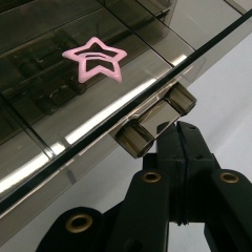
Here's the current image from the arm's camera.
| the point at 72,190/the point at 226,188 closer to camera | The point at 226,188. |
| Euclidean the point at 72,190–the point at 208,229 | 11 centimeters. |
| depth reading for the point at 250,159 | 18 centimeters. |
